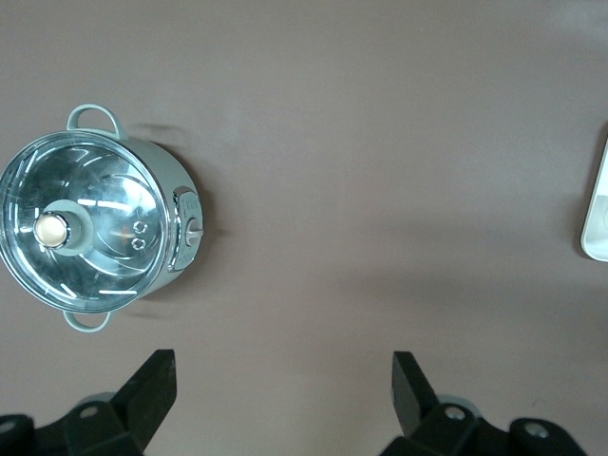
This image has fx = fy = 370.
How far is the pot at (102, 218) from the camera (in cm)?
49.8
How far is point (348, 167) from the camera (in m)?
0.580
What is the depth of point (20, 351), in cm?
65.9
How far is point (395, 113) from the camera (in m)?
0.565
